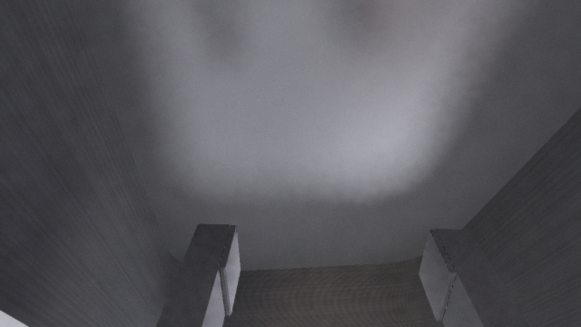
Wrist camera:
how much to nudge the hand left or right for point (187, 54)
Round it. -> 5 centimeters left, roughly.
fingers -> the bin at pixel (286, 154): lateral, vertical, depth? Round it. -> To get to the bin at pixel (286, 154): 2 centimeters left, 0 centimeters up and 6 centimeters forward.
How far forward of the tool tip is point (187, 54), along the tool axis? Round it. -> Point (187, 54): 3 centimeters.
With depth held fixed, what translation aligns the gripper with point (520, 287)? Round it. -> Needs 11 centimeters right and 7 centimeters down to point at point (520, 287).
